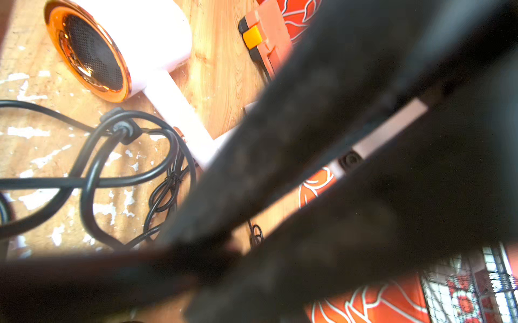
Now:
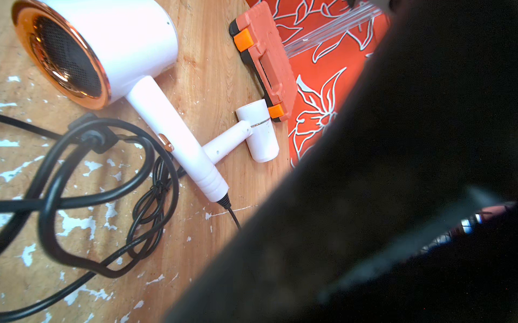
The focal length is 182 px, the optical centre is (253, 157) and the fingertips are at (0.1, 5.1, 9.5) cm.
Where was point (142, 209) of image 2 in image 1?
[157, 199]
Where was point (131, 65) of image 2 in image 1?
[150, 60]
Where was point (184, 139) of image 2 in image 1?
[197, 131]
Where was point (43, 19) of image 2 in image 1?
[72, 17]
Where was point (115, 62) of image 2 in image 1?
[136, 58]
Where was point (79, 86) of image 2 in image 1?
[101, 80]
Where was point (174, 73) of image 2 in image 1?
[187, 70]
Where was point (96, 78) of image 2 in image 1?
[117, 73]
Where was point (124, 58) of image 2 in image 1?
[145, 54]
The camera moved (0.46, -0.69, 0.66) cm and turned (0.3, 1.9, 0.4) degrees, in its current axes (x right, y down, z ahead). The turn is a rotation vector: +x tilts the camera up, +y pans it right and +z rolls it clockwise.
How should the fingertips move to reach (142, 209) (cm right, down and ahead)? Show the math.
Match in image 1: (157, 199)
Lens distortion: small
Corrected for the turn = (157, 199) rotated by (-0.3, -1.9, -0.4) degrees = (149, 201)
Disparity in y = 201 - 209 = -8 px, too small to triangulate
Depth ≈ 20.3 cm
Right of the camera ≈ -12.5 cm
Down from the camera ≈ 5.5 cm
Offset = (right, down, depth) - fingertips = (-12.5, 5.5, 20.3) - (0.1, 5.1, 9.5) = (-12.6, 0.4, 10.8) cm
Would closing now pinch that exact spot? no
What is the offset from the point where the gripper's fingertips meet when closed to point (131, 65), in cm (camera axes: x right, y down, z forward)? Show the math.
Match in image 1: (150, 60)
Lens distortion: small
Corrected for the turn = (150, 60) rotated by (-0.3, -1.9, -0.4) degrees = (141, 60)
Disparity in x = 141 - 131 = 10 px
Pixels from centre = 141 - 253 = -112 px
Depth = (focal length * move right - pixels from centre * move ahead) / disparity = (182 * 0.46 - (-112) * 0.66) / 10 = (83.72 - (-73.92)) / 10 = 157.64 / 10 = 15.8 cm
Right of the camera ≈ -10.6 cm
Down from the camera ≈ -7.5 cm
Offset = (right, down, depth) - fingertips = (-10.6, -7.5, 15.8) - (0.1, 5.1, 9.5) = (-10.7, -12.6, 6.3) cm
Would closing now pinch that exact spot? no
